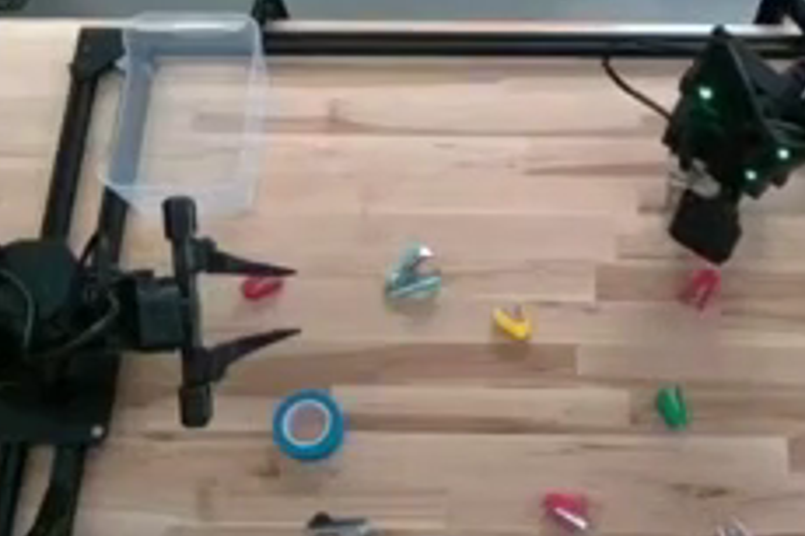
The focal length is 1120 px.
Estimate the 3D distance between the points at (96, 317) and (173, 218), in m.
0.09
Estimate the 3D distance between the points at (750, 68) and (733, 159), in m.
0.11
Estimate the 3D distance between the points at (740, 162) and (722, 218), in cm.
5.6
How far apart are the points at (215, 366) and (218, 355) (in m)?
0.009
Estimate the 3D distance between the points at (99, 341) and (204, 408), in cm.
9.5
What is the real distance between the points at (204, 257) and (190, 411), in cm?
12.0
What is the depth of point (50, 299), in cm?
78.2
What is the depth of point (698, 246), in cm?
102.8
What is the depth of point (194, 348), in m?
0.89
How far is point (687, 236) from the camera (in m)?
1.02
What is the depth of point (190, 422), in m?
0.87
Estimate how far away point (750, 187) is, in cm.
103.6
